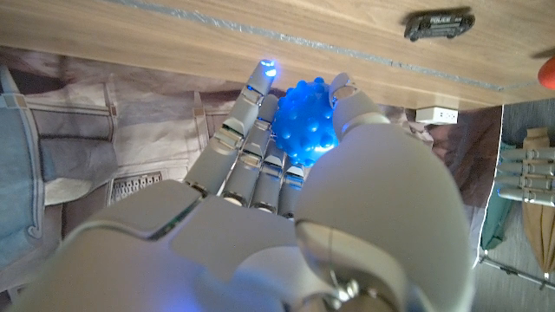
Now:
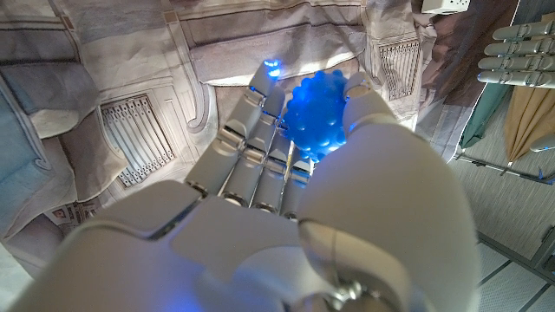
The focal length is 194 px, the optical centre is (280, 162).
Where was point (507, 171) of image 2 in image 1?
[546, 284]
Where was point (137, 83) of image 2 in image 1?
[155, 162]
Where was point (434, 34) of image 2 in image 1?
[431, 138]
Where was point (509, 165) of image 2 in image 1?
[546, 277]
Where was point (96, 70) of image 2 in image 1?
[122, 149]
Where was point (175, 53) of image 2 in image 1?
[196, 139]
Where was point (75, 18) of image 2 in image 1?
[121, 108]
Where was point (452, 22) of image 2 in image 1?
[445, 130]
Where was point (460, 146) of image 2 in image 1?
[482, 248]
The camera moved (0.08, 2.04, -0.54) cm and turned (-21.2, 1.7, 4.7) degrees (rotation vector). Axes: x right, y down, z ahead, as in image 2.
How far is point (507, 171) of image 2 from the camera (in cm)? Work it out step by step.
Match in image 1: (546, 284)
Lens distortion: small, but non-square pixels can throw off triangulation
Estimated depth ≈ 150.2 cm
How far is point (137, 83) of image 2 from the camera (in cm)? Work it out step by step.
Match in image 1: (155, 162)
Lens distortion: small, but non-square pixels can throw off triangulation
Estimated depth ≈ 42.0 cm
